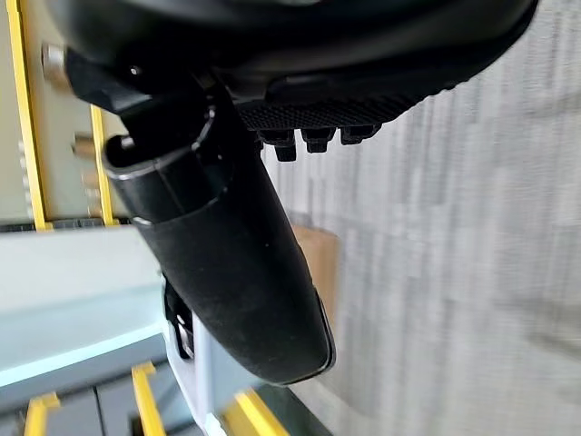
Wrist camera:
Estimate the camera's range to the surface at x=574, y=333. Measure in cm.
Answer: 46.3 cm
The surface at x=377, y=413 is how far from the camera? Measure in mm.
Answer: 849 mm
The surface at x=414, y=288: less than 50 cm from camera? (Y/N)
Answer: N
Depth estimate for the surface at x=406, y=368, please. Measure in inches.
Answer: 29.6 in
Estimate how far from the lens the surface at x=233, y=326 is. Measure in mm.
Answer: 77 mm
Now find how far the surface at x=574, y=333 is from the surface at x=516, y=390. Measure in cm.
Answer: 16.4 cm
